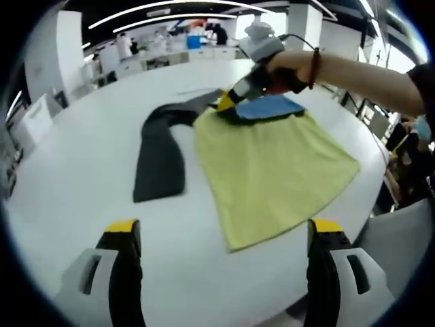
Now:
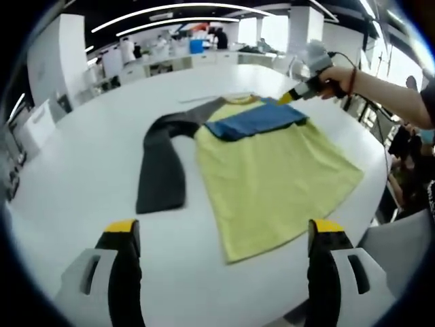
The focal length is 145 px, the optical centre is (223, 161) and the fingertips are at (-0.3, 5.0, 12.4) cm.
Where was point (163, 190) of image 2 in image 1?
[161, 178]
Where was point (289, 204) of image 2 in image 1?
[289, 191]
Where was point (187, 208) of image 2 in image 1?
[186, 195]
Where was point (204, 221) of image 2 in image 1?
[204, 208]
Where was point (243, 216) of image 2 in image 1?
[244, 203]
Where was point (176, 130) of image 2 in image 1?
[174, 119]
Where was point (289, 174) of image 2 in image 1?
[288, 162]
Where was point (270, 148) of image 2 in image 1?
[268, 138]
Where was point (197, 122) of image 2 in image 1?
[196, 111]
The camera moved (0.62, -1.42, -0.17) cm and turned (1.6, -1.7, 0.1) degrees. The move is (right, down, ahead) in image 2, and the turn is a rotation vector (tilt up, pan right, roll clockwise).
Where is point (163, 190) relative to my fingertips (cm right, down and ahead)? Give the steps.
Same point in image 1: (161, 178)
Lens distortion: small
Without the rotation = (161, 178) rotated by (-1.6, 1.7, -0.1) degrees = (166, 182)
Shift in y = 182 - 190 = -8 px, too small to triangulate
Depth by eye ≈ 21.4 cm
Right of the camera ≈ -9.5 cm
Down from the camera ≈ 4.7 cm
Offset = (right, down, depth) - fingertips = (-9.5, 4.7, 21.4) - (-0.3, 5.0, 12.4) = (-9.2, -0.3, 9.0) cm
Between the fingers? no
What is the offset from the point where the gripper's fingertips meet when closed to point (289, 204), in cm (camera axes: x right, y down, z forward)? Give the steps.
Same point in image 1: (289, 191)
Lens distortion: too large to triangulate
Depth by eye ≈ 20.0 cm
Right of the camera ≈ 10.3 cm
Down from the camera ≈ 6.6 cm
Offset = (right, down, depth) - fingertips = (10.3, 6.6, 20.0) - (-0.3, 5.0, 12.4) = (10.6, 1.6, 7.6) cm
Between the fingers? no
